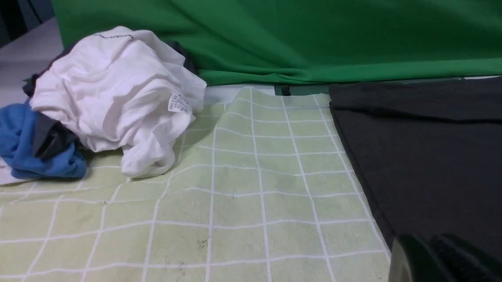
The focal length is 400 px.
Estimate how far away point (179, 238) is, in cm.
33.6
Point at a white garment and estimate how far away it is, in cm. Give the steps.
Pixel: (106, 89)
Edges: (68, 53), (181, 133)
Span in the image = sqrt((181 - 68)^2 + (133 - 53)^2) = 138 px
Actual span ≈ 16.7 cm
Distance from the camera = focal length * actual span / span in the image = 400 * 16.7 / 138 = 48.4 cm
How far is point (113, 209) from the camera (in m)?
0.366
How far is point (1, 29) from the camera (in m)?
0.925
